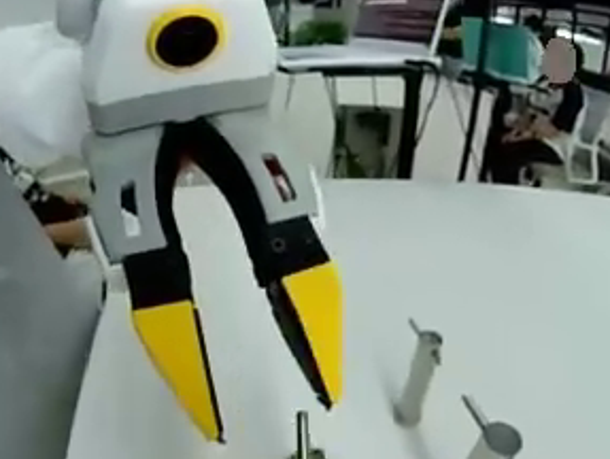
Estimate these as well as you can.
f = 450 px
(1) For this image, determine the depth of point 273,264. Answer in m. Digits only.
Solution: 0.163
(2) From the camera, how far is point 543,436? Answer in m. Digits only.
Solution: 0.239
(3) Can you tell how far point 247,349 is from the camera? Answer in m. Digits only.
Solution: 0.307
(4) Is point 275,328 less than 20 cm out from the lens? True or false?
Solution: false
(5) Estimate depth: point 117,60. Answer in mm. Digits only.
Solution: 150
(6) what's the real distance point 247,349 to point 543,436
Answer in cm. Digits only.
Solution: 21.1
